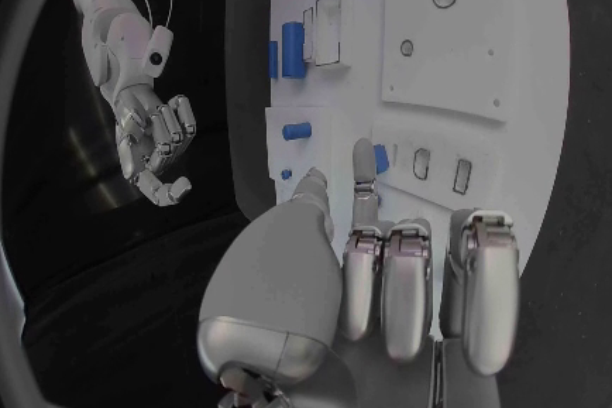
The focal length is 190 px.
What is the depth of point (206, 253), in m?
0.66
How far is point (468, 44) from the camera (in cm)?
10.8
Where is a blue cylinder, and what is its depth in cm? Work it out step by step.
Position in the image: (294, 33)
Edge pixels: (294, 23), (294, 78)
Span in pixels = 78 - 23 = 55 px
True span ~ 6.2 cm
Distance = focal length * true span / span in pixels = 190 * 6.2 / 55 = 21.4 cm
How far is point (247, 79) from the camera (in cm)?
37.8
